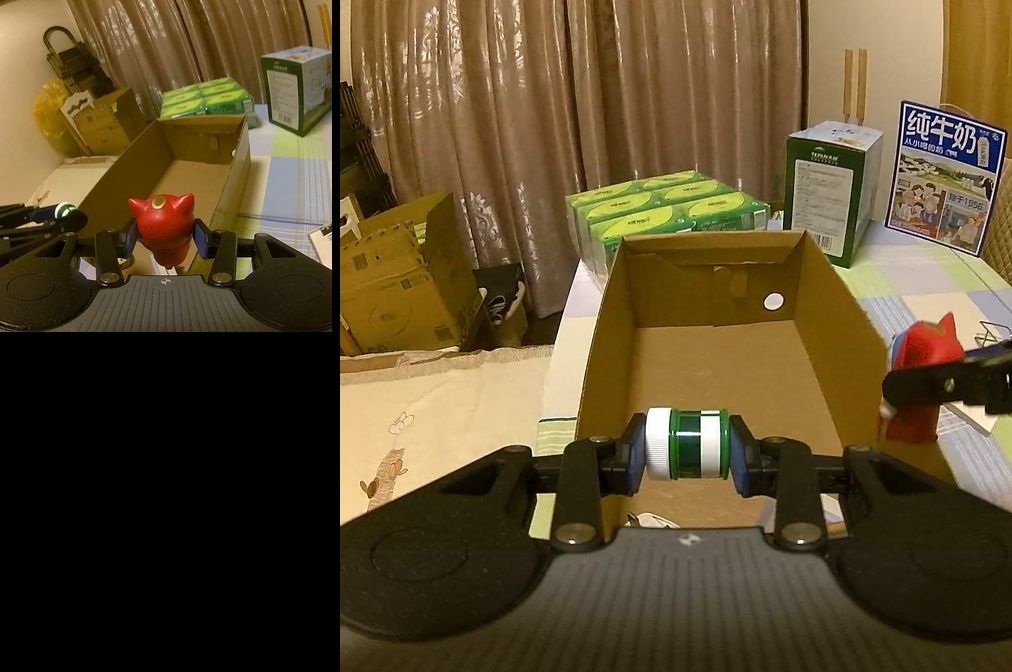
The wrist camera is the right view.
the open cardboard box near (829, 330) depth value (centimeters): 36.4
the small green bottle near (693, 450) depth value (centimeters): 13.4
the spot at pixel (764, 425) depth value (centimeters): 36.6
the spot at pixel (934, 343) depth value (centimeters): 15.2
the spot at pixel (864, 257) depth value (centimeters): 61.9
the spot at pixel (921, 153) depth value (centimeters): 57.8
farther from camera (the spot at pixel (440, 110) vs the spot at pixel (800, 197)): spot at pixel (440, 110)
